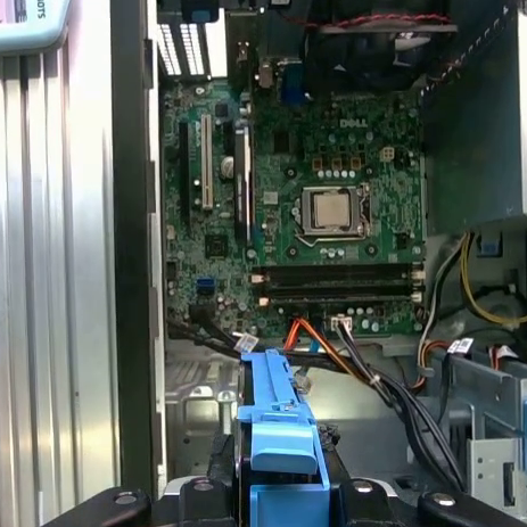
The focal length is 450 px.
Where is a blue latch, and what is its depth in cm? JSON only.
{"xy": [273, 393], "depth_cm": 17.7}
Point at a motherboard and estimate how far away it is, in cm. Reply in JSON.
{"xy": [294, 199], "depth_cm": 42.4}
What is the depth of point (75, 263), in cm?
43.7
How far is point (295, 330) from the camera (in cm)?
38.8
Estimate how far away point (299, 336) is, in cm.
39.5
